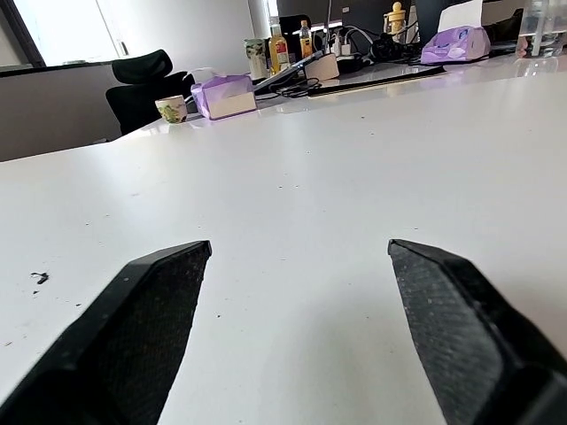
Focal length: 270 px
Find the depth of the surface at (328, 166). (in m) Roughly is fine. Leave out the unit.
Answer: 0.23
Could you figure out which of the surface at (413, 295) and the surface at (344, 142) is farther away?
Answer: surface at (344, 142)
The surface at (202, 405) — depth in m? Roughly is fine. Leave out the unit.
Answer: 0.08
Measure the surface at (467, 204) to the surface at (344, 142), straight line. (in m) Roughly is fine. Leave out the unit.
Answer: 0.15
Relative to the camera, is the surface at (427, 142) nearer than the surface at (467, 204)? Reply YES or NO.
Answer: NO.
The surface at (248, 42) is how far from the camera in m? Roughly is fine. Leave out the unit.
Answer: 1.06
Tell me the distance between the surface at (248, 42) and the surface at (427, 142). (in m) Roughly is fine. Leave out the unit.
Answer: 1.10
